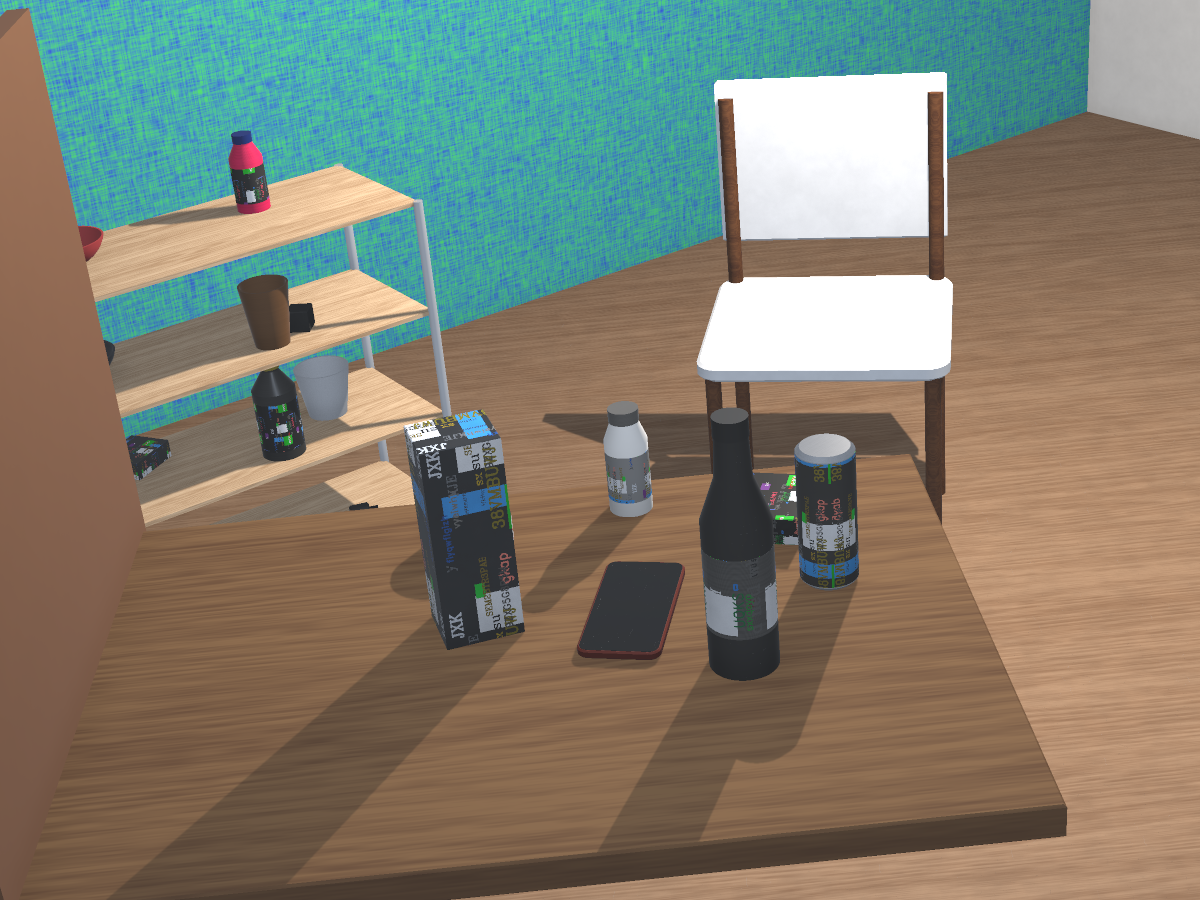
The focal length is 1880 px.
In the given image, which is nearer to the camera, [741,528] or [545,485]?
[741,528]

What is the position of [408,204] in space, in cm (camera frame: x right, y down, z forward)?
(-28.9, -37.0, 284.0)

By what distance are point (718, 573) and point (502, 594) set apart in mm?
216

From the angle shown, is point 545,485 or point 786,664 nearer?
point 786,664

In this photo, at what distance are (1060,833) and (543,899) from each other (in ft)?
4.86

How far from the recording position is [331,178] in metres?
2.98

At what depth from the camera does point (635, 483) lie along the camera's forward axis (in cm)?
181.7

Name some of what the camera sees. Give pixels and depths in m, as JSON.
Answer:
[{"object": "bottle", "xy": [627, 461], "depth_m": 1.805}]

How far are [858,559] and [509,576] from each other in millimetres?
314

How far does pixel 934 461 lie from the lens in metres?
3.29

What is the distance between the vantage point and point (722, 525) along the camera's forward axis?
59.24 inches

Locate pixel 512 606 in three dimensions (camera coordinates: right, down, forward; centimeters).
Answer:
(-7.7, 13.7, 164.7)

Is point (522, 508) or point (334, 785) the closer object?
point (334, 785)

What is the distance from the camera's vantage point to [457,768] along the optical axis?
149.1cm

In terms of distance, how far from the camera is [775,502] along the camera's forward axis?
5.828 ft

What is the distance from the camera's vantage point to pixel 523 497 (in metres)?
1.89

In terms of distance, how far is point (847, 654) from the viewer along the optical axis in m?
1.59

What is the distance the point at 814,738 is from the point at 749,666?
3.90 inches
